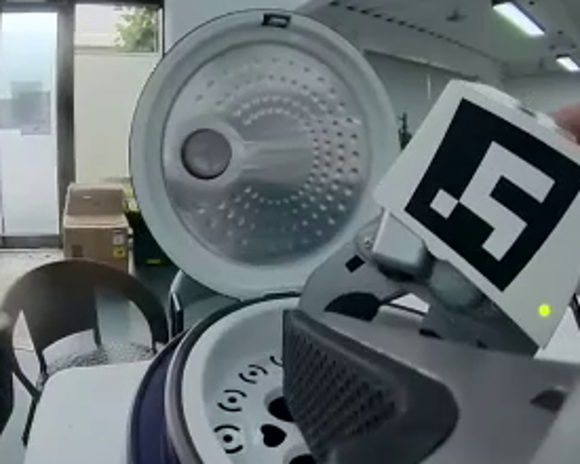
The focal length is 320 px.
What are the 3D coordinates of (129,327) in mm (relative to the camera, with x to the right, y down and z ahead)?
(-1107, 753, 2164)

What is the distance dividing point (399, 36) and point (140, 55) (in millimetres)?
3857

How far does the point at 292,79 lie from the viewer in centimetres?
31.4

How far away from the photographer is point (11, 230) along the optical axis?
2.640 metres

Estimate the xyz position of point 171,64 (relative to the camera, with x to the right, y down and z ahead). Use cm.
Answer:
(-9.9, -15.3, 25.3)

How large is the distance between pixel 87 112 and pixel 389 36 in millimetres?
4340

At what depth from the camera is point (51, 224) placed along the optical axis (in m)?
2.876

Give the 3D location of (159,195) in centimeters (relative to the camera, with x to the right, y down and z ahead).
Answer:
(-12.2, -3.3, 28.9)

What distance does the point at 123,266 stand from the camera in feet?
8.089

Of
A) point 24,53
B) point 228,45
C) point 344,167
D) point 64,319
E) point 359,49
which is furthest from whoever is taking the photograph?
point 359,49

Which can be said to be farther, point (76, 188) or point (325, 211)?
point (76, 188)

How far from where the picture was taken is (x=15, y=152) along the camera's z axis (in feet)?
8.016

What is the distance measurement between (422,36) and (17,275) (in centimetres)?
642.3

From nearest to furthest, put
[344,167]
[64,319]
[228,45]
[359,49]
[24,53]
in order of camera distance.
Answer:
[228,45]
[344,167]
[64,319]
[24,53]
[359,49]

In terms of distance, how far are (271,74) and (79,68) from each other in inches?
136.00

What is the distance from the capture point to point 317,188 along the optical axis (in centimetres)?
35.6

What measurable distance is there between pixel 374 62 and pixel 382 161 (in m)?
4.825

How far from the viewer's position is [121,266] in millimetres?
2454

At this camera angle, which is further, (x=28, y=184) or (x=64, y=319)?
(x=28, y=184)

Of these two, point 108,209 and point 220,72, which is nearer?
point 220,72

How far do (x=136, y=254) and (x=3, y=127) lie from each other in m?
2.016

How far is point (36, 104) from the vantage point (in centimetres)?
242.4

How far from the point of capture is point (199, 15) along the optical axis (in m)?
2.870
